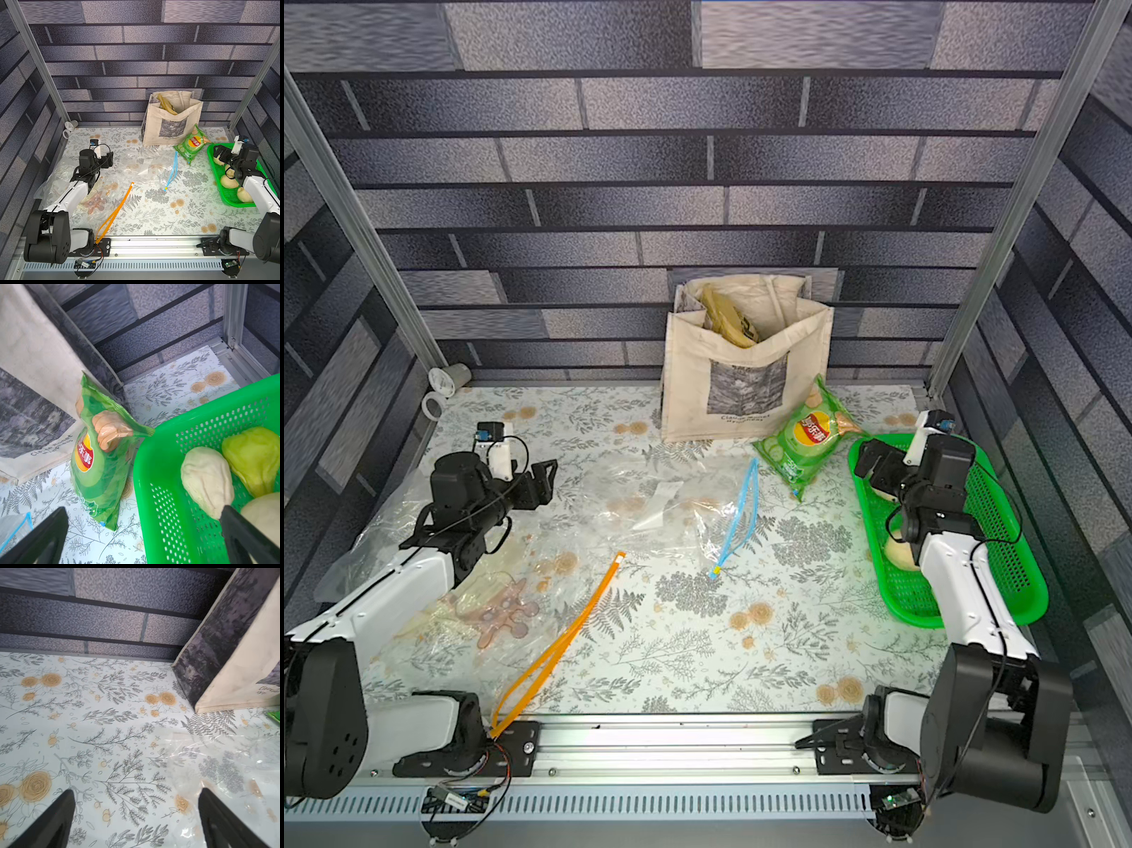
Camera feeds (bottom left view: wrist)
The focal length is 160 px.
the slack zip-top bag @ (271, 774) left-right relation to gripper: right
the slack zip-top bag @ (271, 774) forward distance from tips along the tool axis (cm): 16
